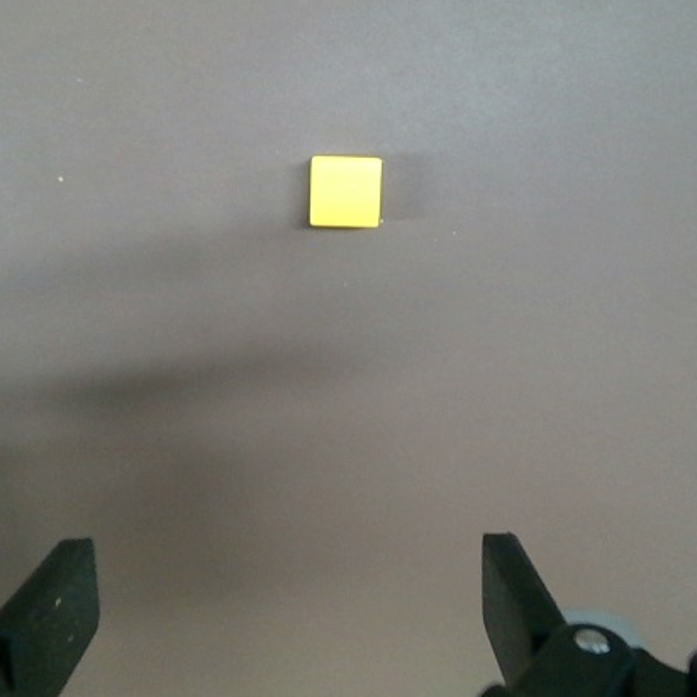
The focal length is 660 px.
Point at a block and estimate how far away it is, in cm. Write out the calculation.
Position in the image: (346, 182)
Edge pixels: (346, 156), (346, 226)
Span in the image = 226 - 156 = 70 px
Real span ≈ 5.0 cm
Distance from the camera = focal length * real span / span in the image = 660 * 5.0 / 70 = 47.1 cm
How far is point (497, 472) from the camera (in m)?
0.571
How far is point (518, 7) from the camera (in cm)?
48.7
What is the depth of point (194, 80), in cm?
50.2
